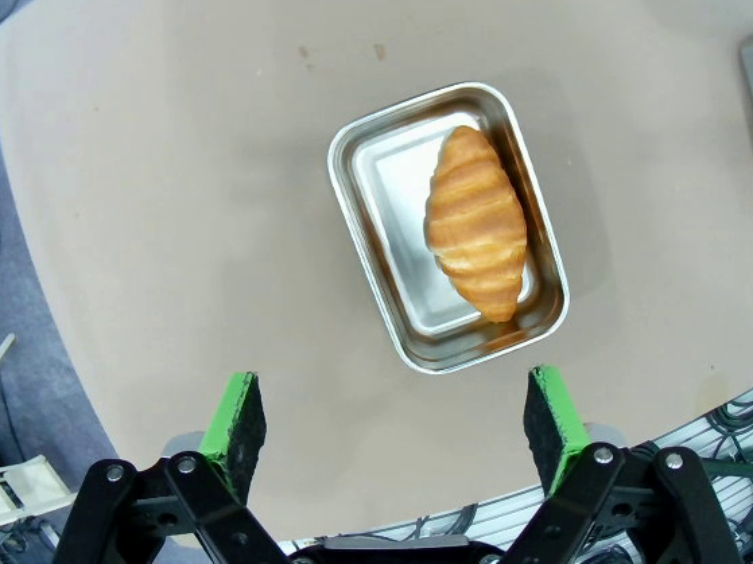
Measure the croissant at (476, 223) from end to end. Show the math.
Real span ≈ 12.7 cm
Opposite edges: (476, 131), (476, 307)
Span in pixels = 307 - 131 = 176 px
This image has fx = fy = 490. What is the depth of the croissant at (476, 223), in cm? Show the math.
Depth = focal length * real span / span in pixels = 490 * 12.7 / 176 = 35.4 cm
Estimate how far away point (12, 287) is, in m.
1.269
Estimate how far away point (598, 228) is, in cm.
36.5
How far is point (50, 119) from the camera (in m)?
0.370
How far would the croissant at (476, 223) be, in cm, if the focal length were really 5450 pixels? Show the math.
Depth = focal length * real span / span in pixels = 5450 * 12.7 / 176 = 393.3 cm
